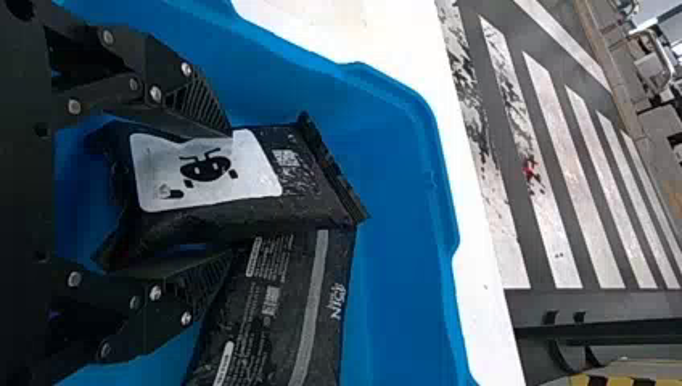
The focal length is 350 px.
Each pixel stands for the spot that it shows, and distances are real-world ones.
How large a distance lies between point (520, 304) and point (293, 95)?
6.317 feet

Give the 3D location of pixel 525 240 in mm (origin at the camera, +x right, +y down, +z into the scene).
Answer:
(1063, 290, 2061)

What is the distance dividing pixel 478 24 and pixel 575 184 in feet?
5.152

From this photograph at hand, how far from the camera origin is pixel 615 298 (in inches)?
103.42

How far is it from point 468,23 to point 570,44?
9.989 ft

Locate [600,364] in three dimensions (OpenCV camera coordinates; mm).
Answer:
(1503, 1020, 2041)

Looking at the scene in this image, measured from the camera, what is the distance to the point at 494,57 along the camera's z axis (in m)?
2.807

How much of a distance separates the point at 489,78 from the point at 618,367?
2.008m

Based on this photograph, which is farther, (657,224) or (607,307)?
(657,224)

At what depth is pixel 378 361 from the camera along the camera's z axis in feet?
0.780

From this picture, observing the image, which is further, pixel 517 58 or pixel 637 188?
pixel 637 188

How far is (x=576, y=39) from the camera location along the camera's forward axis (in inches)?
201.52

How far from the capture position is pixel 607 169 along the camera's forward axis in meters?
3.716

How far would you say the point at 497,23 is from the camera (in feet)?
10.433

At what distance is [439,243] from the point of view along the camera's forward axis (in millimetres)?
232

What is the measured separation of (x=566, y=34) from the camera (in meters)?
4.842

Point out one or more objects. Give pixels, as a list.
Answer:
- large white label (209, 172)

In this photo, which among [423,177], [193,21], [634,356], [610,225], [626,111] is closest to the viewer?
[193,21]
